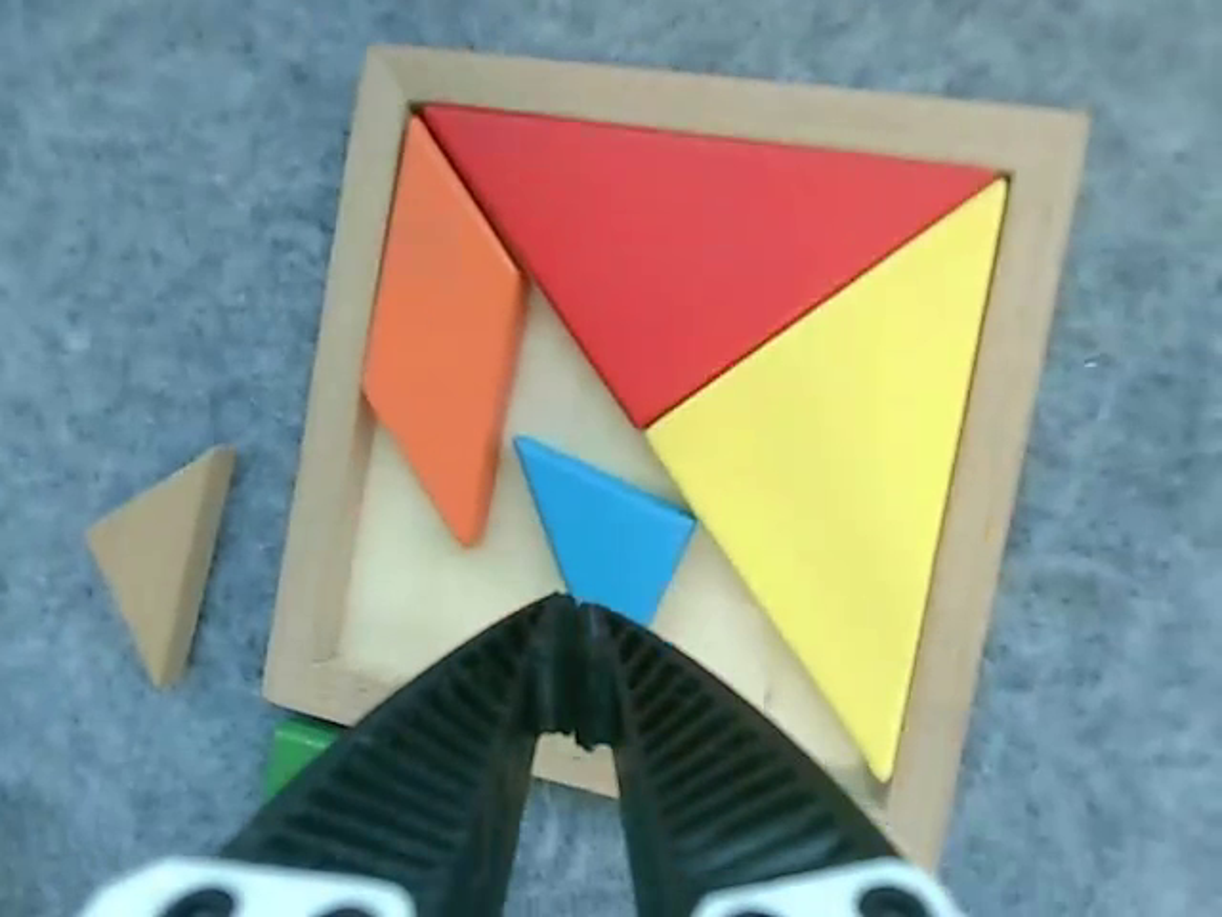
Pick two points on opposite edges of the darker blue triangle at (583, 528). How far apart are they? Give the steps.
Real size ≈ 1.9 cm
Edges: (562, 574), (608, 475)
Size in pixels = √((608 - 562)² + (574 - 475)²) = 109 px
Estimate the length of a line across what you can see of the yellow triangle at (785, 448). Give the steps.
Real size ≈ 4.6 cm
Edges: (657, 422), (949, 481)
Size in pixels = √((949 - 657)² + (481 - 422)²) = 298 px
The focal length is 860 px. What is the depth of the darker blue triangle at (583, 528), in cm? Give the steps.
Depth = focal length × real size / size in pixels = 860 × 1.9 / 109 = 15.0 cm
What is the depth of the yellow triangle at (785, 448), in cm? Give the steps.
Depth = focal length × real size / size in pixels = 860 × 4.6 / 298 = 13.3 cm
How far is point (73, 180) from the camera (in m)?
0.176
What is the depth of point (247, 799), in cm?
16.9
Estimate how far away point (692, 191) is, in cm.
14.0
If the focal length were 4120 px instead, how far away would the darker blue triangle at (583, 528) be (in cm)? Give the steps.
Depth = focal length × real size / size in pixels = 4120 × 1.9 / 109 = 71.8 cm
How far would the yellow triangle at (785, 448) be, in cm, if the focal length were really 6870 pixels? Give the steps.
Depth = focal length × real size / size in pixels = 6870 × 4.6 / 298 = 106.0 cm
